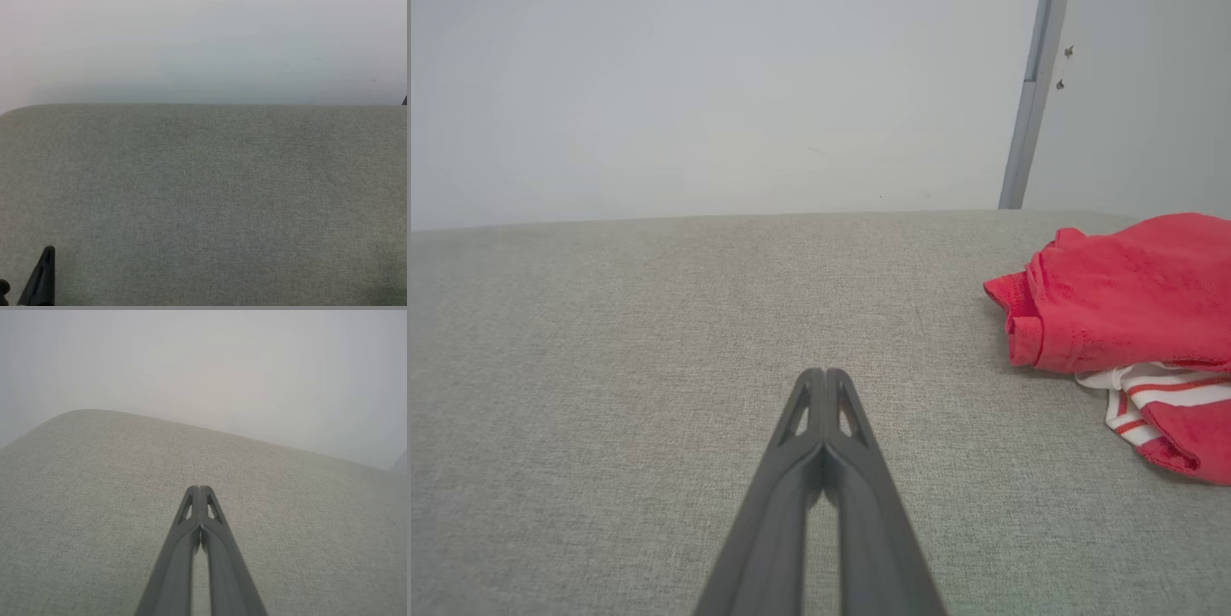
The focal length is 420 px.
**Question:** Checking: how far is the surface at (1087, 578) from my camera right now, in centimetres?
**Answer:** 14.9

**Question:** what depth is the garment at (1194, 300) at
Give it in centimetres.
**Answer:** 20.7

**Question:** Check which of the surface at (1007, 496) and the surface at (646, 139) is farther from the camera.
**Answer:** surface at (646, 139)

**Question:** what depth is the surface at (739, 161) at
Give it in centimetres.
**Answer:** 57.2

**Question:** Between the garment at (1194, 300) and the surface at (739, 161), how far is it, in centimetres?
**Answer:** 51.0

